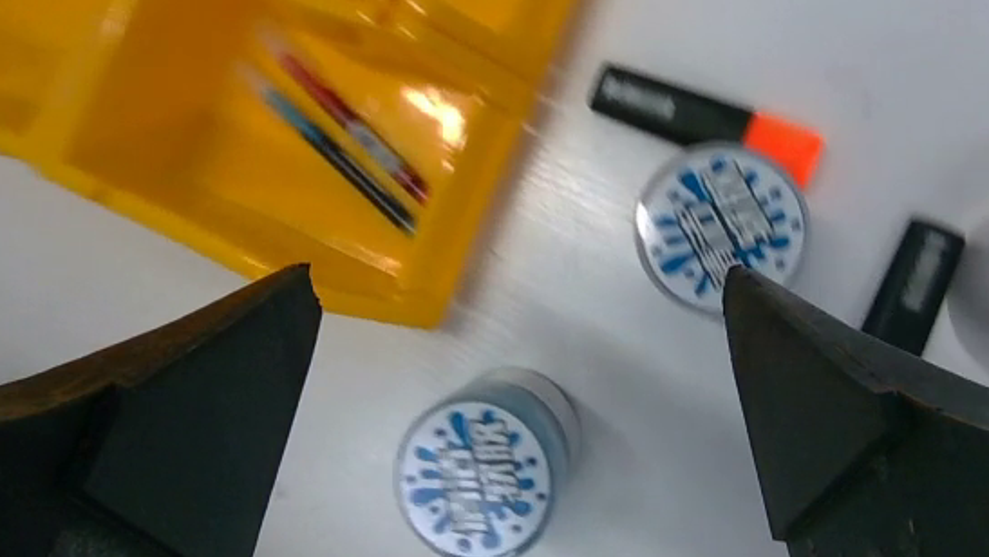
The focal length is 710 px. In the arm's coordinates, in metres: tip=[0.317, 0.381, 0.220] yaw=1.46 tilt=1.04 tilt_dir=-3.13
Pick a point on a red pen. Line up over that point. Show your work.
Red pen: at (326, 98)
Where the gripper would land: (615, 296)
Offset right in the image: about -0.144 m
Offset up in the image: about 0.099 m
Image right, in the arm's axes = (cos(yaw), sin(yaw)) = (cos(1.46), sin(1.46)) = (0.111, 0.994)
Image up, in the arm's axes = (-sin(yaw), cos(yaw)) = (-0.994, 0.111)
Move = offset right * image right + offset up * image up = -0.144 * (0.111, 0.994) + 0.099 * (-0.994, 0.111) = (-0.114, -0.132) m
New position = tip + move = (0.317, 0.381) + (-0.114, -0.132) = (0.203, 0.249) m
Length of the move = sqrt((-0.114)^2 + (-0.132)^2) = 0.174 m
Lined up before the move (within 0.02 m)? 0.174 >= 0.02, so no
